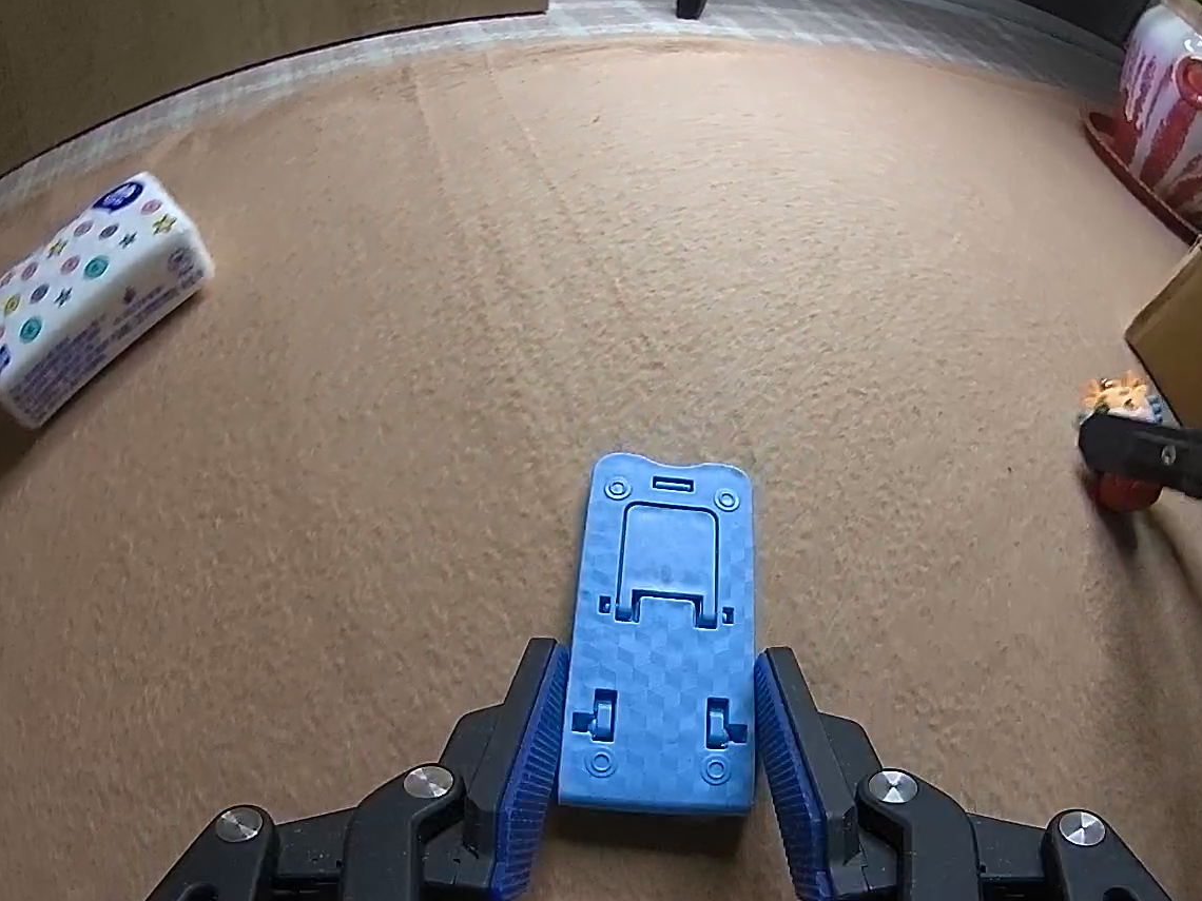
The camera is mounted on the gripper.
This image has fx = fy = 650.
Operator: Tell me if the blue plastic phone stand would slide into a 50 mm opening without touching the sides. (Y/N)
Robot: Y.
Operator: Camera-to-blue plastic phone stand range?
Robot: 127 mm.
